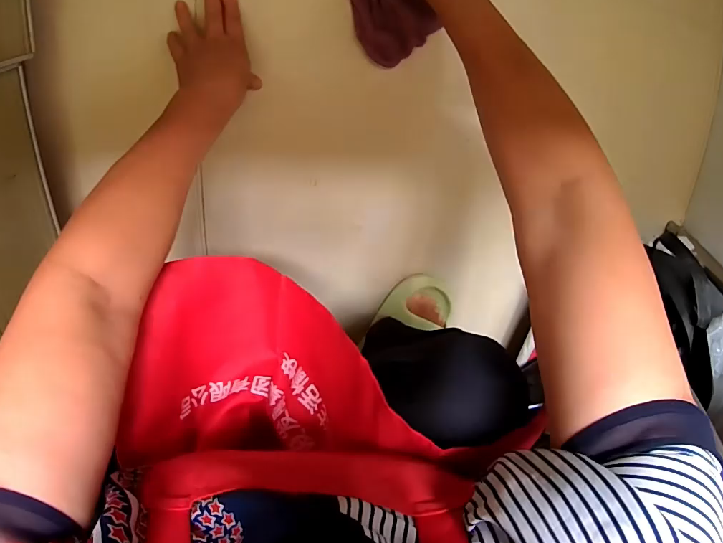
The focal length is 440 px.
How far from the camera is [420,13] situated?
1.376 feet

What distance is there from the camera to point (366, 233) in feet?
1.937

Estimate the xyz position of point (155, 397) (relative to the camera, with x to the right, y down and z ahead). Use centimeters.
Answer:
(-17.9, 11.9, 35.5)

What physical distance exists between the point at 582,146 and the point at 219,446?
41.0 centimetres

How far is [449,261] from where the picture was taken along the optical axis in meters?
0.619

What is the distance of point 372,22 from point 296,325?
33.5 cm

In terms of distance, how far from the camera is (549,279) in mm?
254

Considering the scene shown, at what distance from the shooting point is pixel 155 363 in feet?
1.159

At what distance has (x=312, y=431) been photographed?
402 millimetres

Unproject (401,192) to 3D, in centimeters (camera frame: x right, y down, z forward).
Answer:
(5.3, -10.2, 56.8)

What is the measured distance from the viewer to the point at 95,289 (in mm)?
241

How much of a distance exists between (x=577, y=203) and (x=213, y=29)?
394mm

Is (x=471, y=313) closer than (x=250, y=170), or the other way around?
(x=250, y=170)

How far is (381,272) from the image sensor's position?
0.619 m

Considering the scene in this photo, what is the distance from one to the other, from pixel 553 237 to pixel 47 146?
2.070 feet

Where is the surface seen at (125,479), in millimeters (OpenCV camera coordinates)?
(-154, 151, 250)

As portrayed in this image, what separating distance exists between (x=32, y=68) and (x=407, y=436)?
64.3 centimetres

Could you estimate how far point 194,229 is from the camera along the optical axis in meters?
0.588

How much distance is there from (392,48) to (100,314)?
40.4 cm
